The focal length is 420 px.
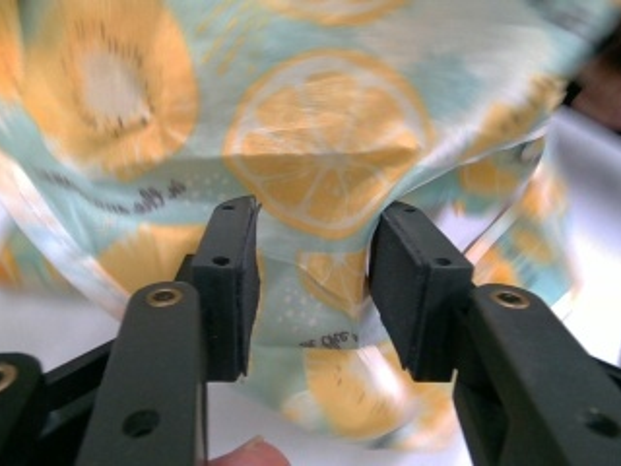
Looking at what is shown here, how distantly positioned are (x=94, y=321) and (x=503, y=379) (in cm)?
16.3

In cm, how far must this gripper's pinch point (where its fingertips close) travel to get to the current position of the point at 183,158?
4.7

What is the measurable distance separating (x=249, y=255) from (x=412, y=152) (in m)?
0.05

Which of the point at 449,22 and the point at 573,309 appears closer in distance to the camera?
the point at 449,22

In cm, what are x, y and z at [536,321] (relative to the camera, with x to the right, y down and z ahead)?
(3.7, 1.4, 7.0)

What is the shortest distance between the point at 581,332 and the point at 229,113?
0.724 ft

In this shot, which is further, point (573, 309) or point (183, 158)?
point (573, 309)

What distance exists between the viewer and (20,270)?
6.58 inches

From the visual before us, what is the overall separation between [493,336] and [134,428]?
5.3 cm

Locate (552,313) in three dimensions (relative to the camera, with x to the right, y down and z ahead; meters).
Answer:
(0.040, 0.014, 0.073)

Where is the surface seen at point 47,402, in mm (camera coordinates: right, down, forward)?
(-38, 25, 59)

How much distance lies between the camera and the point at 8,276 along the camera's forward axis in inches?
6.59

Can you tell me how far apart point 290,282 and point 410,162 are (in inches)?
1.75

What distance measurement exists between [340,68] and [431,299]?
0.07 m

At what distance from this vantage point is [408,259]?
87 mm

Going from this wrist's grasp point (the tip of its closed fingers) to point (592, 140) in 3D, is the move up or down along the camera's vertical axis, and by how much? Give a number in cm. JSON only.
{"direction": "up", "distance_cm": 8.7}

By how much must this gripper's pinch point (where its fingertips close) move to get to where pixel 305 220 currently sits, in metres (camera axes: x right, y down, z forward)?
(-0.005, -0.011, -0.002)

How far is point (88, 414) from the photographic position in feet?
0.20

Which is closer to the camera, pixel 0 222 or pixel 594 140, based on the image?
pixel 0 222

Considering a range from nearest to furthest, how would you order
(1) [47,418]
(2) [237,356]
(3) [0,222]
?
(1) [47,418]
(2) [237,356]
(3) [0,222]

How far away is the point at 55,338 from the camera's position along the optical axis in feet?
0.54

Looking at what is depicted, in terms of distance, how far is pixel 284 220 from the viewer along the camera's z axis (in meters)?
0.11

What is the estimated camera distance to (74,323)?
16.9 centimetres

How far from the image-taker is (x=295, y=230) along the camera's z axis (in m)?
0.11

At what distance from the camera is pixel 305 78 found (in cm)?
12.4

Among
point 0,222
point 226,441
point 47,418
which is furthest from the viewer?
point 0,222

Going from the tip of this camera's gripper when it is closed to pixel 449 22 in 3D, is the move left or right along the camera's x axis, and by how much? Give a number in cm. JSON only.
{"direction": "right", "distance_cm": 3.6}
